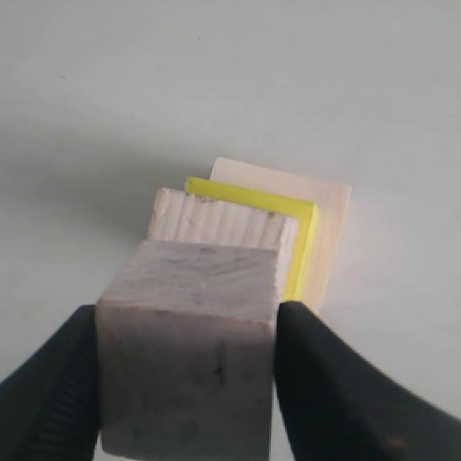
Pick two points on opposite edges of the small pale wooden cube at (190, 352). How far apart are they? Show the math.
Actual size ≈ 3.6 cm
Edge pixels: (98, 347), (272, 357)
Size in pixels = √((272 - 98)² + (357 - 347)²) = 174 px
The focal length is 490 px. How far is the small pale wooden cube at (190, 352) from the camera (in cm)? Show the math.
Distance from the camera = focal length × actual size / size in pixels = 490 × 3.6 / 174 = 10.1 cm
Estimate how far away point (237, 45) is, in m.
0.371
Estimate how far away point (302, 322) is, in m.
0.104
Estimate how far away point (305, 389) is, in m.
0.096
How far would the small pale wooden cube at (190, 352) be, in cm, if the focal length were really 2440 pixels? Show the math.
Distance from the camera = focal length × actual size / size in pixels = 2440 × 3.6 / 174 = 50.5 cm
